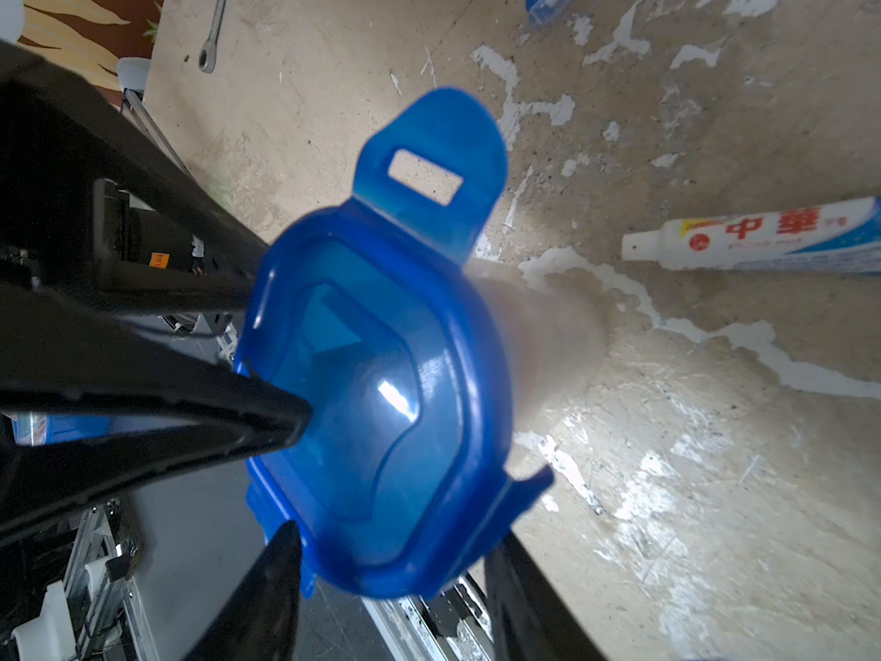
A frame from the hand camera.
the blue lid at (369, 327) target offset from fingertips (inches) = left: 0.2, up: 1.9, forward: 0.5
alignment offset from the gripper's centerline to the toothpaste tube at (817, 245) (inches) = right: 5.7, up: 1.9
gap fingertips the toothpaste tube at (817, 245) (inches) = 6.6
